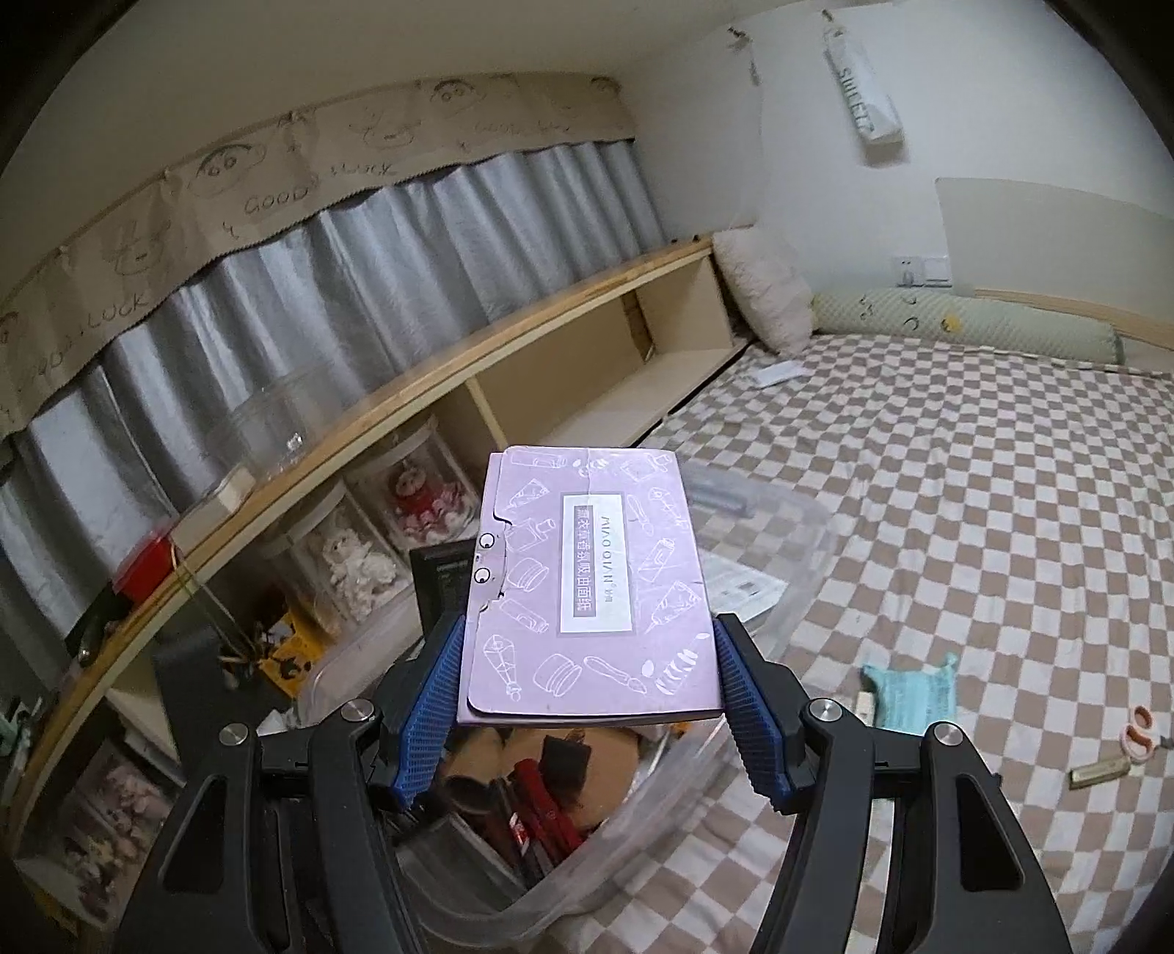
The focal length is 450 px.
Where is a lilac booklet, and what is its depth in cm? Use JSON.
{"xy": [588, 610], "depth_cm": 11.3}
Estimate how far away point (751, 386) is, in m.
0.902
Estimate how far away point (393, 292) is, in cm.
76.2
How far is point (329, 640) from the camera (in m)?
0.661
